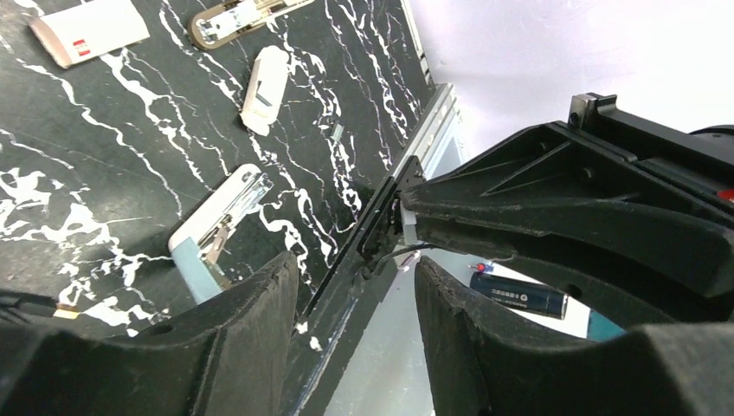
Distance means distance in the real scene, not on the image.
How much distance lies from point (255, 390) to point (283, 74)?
1.067 feet

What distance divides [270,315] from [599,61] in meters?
0.647

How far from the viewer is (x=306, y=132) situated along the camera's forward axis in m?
0.412

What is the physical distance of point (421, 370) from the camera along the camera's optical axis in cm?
72.4

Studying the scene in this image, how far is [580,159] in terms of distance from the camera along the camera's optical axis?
0.161 meters

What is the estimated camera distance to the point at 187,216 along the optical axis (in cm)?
30.8

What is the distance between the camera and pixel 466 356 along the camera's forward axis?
76 mm

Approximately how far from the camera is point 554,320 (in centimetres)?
82.5

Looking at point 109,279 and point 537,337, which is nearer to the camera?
point 537,337

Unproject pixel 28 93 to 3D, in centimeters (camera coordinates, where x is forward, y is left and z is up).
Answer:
(22.0, 19.7, 7.1)

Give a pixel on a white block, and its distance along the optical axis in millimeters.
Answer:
(264, 77), 344 millimeters

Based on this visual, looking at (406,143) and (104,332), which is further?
(406,143)

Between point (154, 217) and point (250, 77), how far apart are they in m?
0.152

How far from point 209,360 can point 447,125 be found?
70.4 centimetres

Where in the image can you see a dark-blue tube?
[520,295]

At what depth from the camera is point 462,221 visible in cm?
16.9

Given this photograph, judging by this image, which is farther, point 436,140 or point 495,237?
point 436,140

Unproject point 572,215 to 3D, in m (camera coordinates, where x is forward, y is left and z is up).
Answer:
(0.141, -0.081, -0.001)

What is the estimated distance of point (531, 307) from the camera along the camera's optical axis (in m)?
0.819
